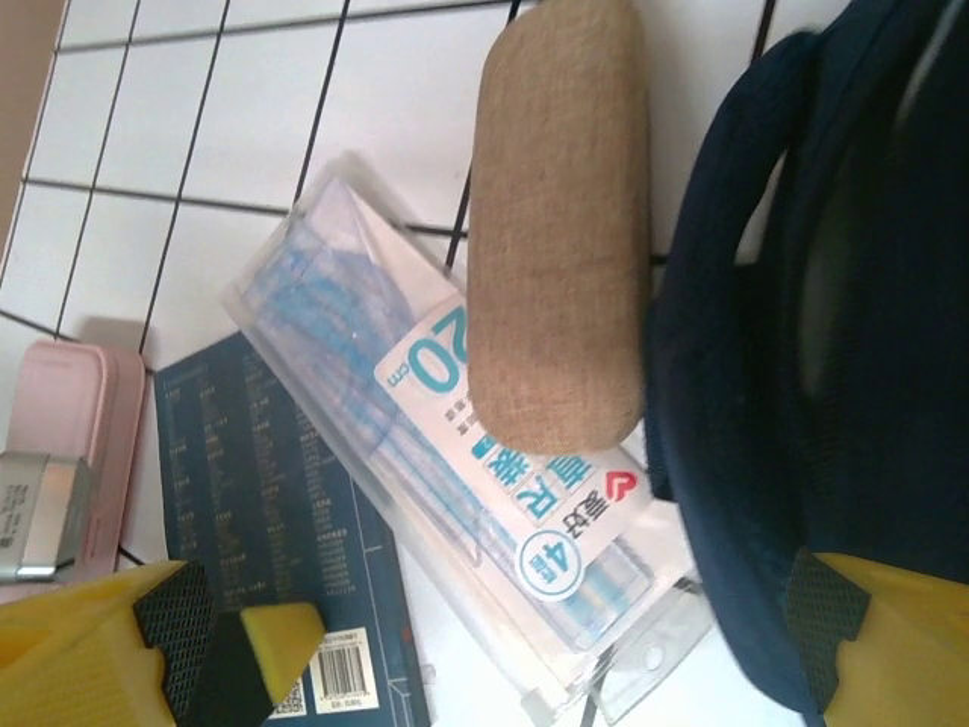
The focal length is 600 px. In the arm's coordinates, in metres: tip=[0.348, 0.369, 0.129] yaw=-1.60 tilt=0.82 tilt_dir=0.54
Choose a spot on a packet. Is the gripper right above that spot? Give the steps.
Packet: at (500, 502)
Going straight down, the gripper lands at: (673, 537)
Gap right in the image ≈ -0.059 m
Gap up in the image ≈ 0.012 m
Image right, in the arm's axes = (cos(yaw), sin(yaw)) = (cos(-1.60), sin(-1.60)) = (-0.029, -1.000)
Image up, in the arm's axes = (-sin(yaw), cos(yaw)) = (1.000, -0.029)
Move = gap right * image right + gap up * image up = -0.059 * (-0.029, -1.000) + 0.012 * (1.000, -0.029) = (0.014, 0.059) m
Goal = tip + move = (0.348, 0.369) + (0.014, 0.059) = (0.362, 0.428) m
Distance to move = sqrt(0.014^2 + 0.059^2) = 0.061 m
Lined up (within 0.02 m)? 0.061 >= 0.02, so no
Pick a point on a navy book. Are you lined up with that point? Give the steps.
Navy book: at (274, 515)
Going straight down, the gripper lands at: (673, 537)
Gap right in the image ≈ -0.169 m
Gap up in the image ≈ 0.006 m
Image right, in the arm's axes = (cos(yaw), sin(yaw)) = (cos(-1.60), sin(-1.60)) = (-0.029, -1.000)
Image up, in the arm's axes = (-sin(yaw), cos(yaw)) = (1.000, -0.029)
Move = gap right * image right + gap up * image up = -0.169 * (-0.029, -1.000) + 0.006 * (1.000, -0.029) = (0.011, 0.169) m
Goal = tip + move = (0.348, 0.369) + (0.011, 0.169) = (0.359, 0.538) m
Distance to move = sqrt(0.011^2 + 0.169^2) = 0.169 m
Lined up (within 0.02 m)? 0.169 >= 0.02, so no
